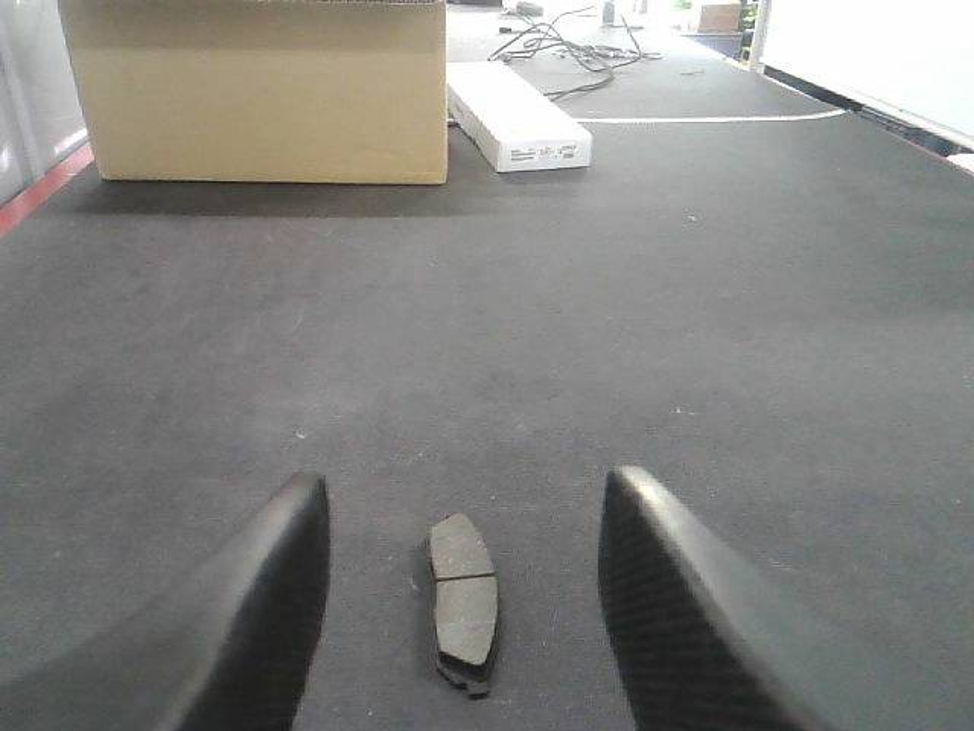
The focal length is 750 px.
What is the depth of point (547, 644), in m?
0.384
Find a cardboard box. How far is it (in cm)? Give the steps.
Pixel: (201, 90)
Edges: (79, 91), (445, 91)
Apparent size = 445 - 79 = 366 px
True size ≈ 44.7 cm
Distance from the camera = focal length · true size / apparent size = 750 · 44.7 / 366 = 91.6 cm
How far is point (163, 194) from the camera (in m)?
0.962
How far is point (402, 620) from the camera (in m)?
0.395
